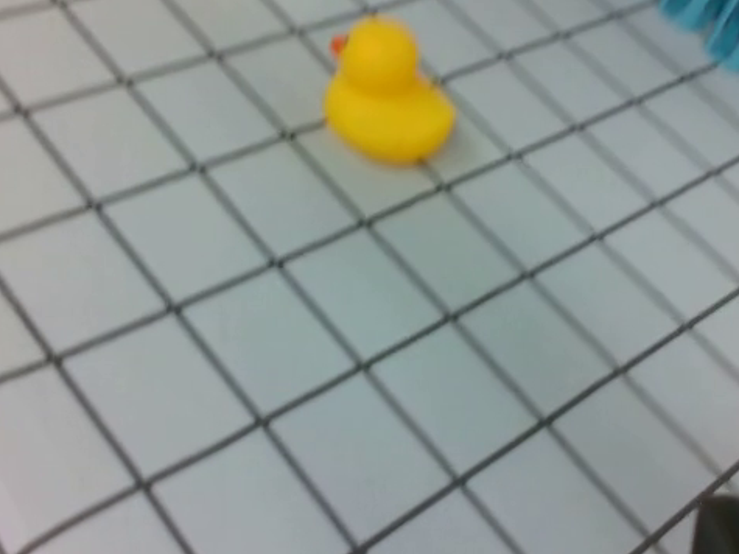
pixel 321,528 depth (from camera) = 26.2 centimeters.
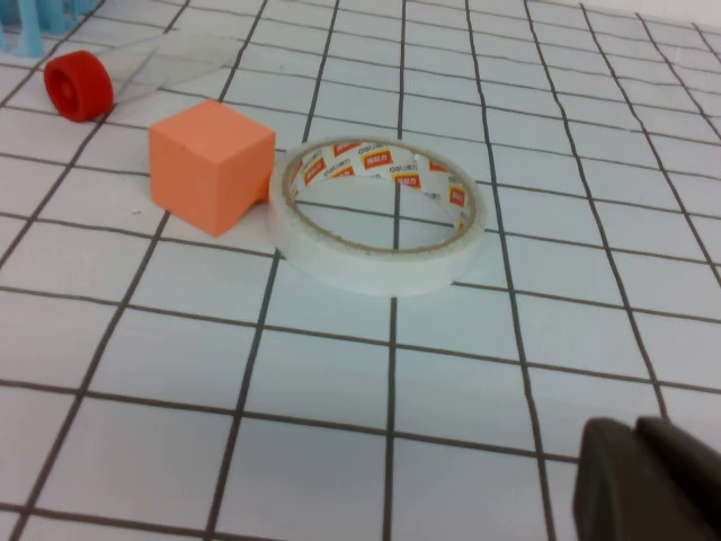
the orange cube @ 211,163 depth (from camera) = 25.4 centimeters.
